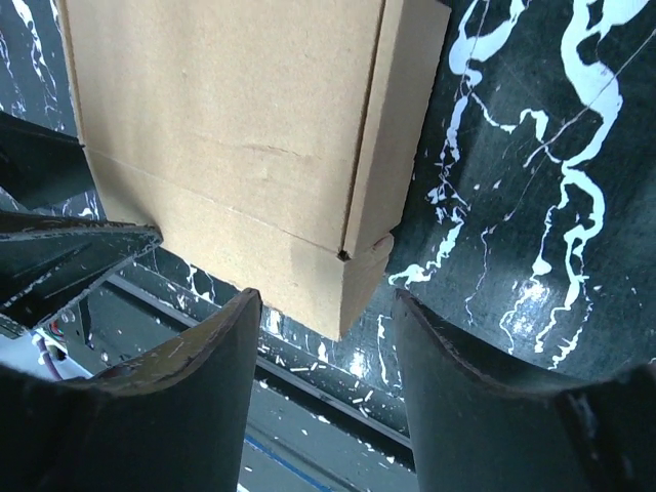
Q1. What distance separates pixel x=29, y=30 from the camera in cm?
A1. Roughly 30.9 centimetres

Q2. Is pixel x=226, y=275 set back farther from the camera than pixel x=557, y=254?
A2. Yes

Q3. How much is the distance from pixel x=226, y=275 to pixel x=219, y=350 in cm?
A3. Roughly 11.4 centimetres

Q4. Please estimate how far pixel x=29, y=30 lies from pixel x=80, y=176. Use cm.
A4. Roughly 15.3 centimetres

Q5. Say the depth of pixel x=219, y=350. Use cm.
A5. Roughly 9.6 centimetres

